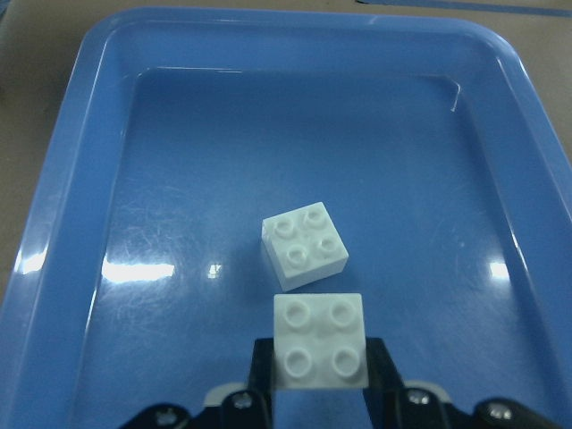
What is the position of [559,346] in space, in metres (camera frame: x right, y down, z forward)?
(0.127, 0.062, 0.194)

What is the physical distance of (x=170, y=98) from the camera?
262mm

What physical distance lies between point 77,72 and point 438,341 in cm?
23.4

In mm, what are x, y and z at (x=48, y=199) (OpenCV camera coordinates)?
(-108, -7, 187)

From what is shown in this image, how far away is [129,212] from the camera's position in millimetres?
219

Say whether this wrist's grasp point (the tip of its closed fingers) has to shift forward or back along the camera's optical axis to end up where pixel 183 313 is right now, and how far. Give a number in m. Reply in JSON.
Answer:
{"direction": "forward", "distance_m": 0.034}

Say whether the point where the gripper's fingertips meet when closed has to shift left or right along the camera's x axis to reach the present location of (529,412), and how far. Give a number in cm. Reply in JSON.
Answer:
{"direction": "right", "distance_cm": 4.9}

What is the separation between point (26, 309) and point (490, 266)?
0.709ft

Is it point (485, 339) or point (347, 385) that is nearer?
point (347, 385)

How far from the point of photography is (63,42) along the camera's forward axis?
28.2 centimetres

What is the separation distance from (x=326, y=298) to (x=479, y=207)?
0.435 feet

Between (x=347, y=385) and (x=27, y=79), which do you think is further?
(x=27, y=79)

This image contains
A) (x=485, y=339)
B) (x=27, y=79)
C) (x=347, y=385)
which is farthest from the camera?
(x=27, y=79)

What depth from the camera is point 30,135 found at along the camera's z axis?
0.790ft

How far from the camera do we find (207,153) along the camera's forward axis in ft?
0.795

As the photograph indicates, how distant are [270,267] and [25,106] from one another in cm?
18.2

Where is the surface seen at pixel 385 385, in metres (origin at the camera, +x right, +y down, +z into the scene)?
(0.029, 0.051, 0.123)

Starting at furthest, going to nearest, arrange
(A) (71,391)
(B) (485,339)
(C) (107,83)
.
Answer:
(C) (107,83) → (B) (485,339) → (A) (71,391)

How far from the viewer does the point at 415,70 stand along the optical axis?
28.6 centimetres

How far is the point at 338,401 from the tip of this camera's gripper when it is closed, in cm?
3.2

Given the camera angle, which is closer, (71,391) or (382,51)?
(71,391)

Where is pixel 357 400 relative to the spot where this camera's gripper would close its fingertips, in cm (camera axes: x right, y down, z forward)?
(1.8, 2.3, 2.0)

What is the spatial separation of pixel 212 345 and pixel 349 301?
7.4 cm

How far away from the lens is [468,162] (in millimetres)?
252

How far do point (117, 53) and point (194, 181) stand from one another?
0.319 feet

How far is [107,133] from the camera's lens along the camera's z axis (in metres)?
0.233

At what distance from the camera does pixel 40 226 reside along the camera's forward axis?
18.1cm
